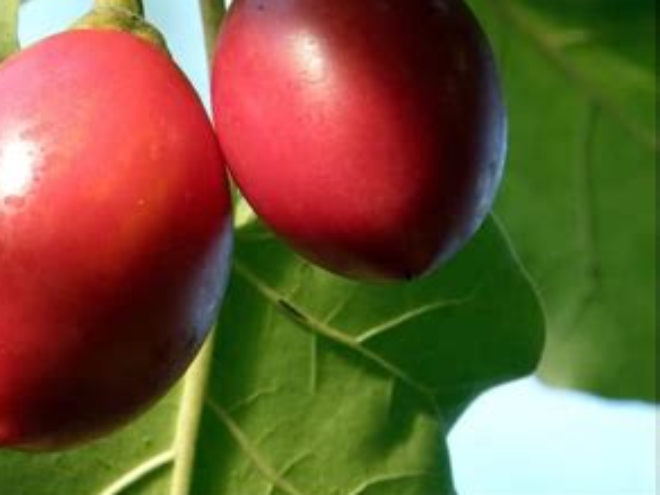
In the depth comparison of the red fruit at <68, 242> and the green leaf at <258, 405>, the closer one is the red fruit.
